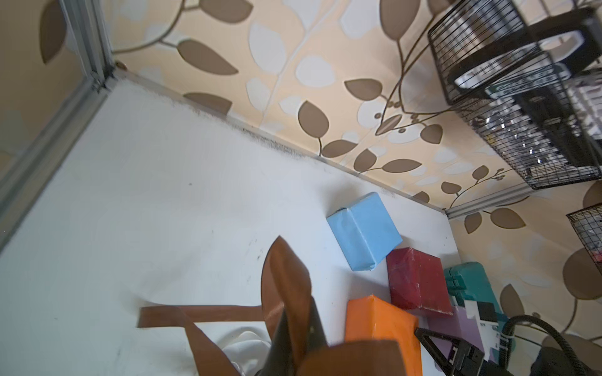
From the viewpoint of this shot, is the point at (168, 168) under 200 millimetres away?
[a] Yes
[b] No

b

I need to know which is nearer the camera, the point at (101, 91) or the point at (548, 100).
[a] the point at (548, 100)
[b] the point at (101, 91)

a

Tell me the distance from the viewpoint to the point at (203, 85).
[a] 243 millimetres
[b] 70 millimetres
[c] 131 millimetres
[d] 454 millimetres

d

